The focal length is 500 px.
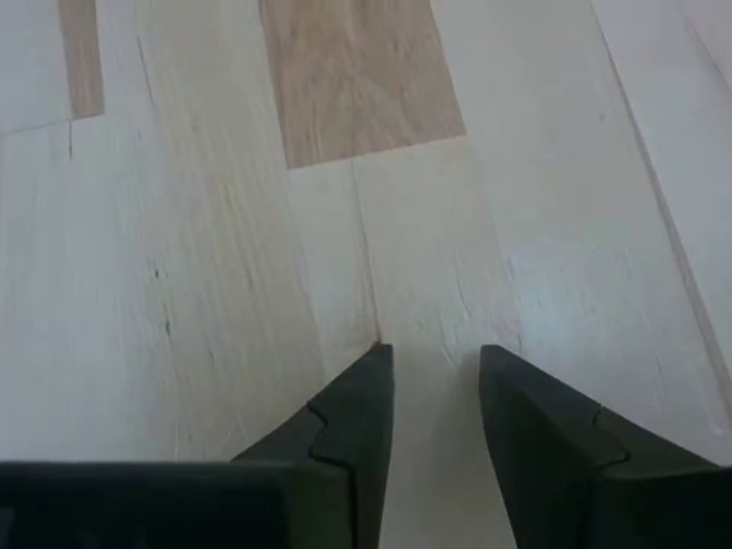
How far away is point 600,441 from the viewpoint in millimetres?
63

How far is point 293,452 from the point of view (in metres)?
0.06

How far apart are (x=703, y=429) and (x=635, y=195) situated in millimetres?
56

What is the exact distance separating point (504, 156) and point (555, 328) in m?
0.04

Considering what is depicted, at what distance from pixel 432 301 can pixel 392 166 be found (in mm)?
35

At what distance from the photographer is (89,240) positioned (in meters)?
0.12

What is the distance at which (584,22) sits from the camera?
13.1cm

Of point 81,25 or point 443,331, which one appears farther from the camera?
point 81,25

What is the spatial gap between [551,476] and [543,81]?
10.1 centimetres

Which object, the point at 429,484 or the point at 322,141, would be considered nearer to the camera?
the point at 429,484

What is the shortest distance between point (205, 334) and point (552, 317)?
81 millimetres

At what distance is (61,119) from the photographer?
13.2 centimetres

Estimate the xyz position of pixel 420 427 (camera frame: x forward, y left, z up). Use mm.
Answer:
(109, -12, -34)

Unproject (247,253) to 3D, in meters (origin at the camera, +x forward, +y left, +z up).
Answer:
(0.121, 0.028, 0.005)

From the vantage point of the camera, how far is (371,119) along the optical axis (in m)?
0.13

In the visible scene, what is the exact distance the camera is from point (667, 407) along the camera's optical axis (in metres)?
0.11

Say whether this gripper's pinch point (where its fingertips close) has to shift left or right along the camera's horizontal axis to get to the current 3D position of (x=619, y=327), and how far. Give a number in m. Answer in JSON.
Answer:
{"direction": "right", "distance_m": 0.043}

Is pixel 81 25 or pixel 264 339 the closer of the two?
pixel 264 339

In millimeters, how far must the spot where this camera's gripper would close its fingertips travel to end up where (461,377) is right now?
7

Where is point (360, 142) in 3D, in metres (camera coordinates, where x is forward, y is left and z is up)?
(0.126, 0.001, 0.033)

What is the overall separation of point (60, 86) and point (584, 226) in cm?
14.0

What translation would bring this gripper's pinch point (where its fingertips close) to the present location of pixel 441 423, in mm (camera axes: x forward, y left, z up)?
(1, -1, -14)

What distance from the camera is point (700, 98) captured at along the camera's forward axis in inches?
4.89

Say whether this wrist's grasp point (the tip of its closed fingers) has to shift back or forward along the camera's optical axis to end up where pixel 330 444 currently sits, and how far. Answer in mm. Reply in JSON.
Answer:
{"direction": "back", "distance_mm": 45}

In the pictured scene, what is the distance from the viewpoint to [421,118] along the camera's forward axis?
4.99 inches
